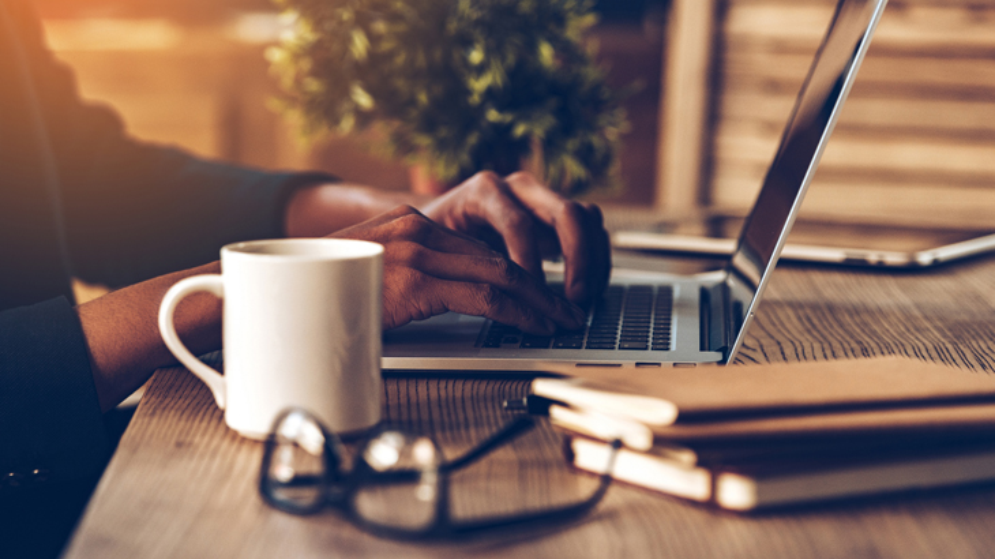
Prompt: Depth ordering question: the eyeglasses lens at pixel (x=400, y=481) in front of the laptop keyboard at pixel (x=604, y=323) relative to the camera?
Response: Yes.

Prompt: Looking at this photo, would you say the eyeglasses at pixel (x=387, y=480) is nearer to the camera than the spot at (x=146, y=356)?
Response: Yes.

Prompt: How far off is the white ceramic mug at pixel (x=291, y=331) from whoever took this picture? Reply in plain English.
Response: Roughly 551 mm.

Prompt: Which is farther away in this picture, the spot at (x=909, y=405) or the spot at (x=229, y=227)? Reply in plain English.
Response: My answer is the spot at (x=229, y=227).

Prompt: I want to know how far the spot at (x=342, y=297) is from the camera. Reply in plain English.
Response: The spot at (x=342, y=297) sits about 553 mm away.

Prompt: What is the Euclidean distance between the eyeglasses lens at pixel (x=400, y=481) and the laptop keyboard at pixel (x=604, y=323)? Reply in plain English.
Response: Around 286 mm.

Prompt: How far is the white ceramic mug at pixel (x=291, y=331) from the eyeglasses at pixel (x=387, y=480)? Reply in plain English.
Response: ~89 mm

